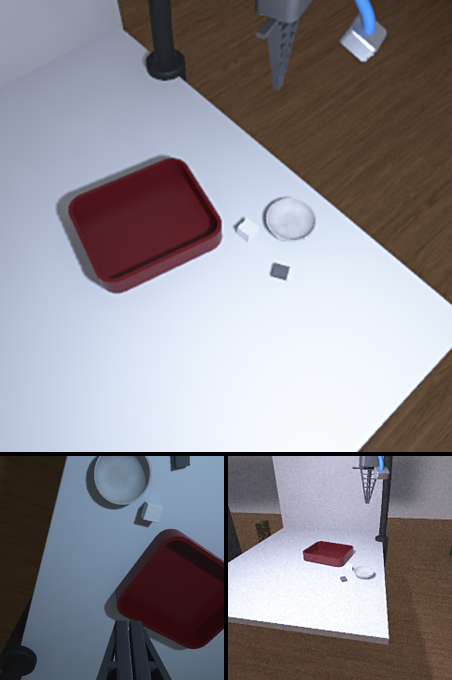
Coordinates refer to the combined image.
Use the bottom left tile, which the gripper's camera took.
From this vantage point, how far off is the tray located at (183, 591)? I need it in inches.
Looks like 18.8in.
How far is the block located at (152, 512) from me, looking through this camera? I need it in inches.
14.7in.
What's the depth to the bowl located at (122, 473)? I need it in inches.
Somewhere near 14.4in.
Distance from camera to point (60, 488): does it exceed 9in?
Yes
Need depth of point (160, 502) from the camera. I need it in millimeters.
Roughly 393mm from the viewpoint.
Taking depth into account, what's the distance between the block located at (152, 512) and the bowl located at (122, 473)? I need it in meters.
I get 0.081m.
